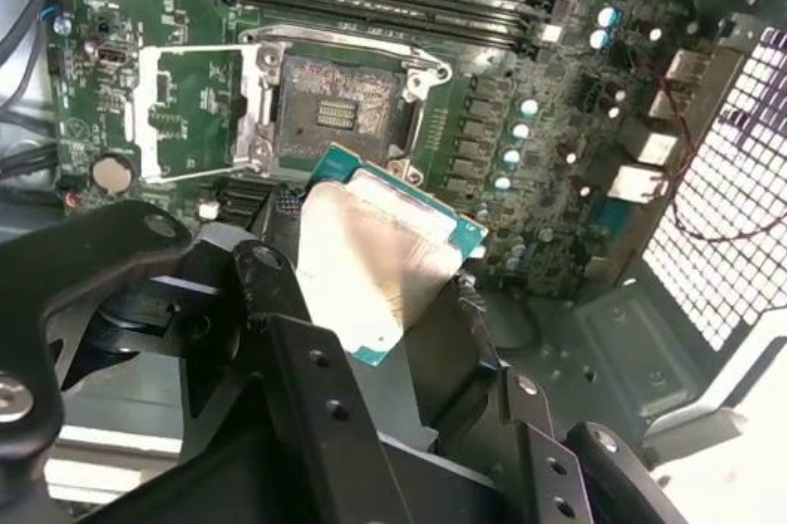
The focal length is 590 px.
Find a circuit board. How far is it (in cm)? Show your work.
Location: (472, 67)
Edge pixels: (58, 119), (661, 119)
Apparent span = 661 - 58 = 603 px
Actual span ≈ 29.8 cm
Depth = focal length × actual span / apparent span = 590 × 29.8 / 603 = 29.2 cm
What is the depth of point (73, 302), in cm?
8.0
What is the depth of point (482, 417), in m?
0.113
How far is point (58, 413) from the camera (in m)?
0.063
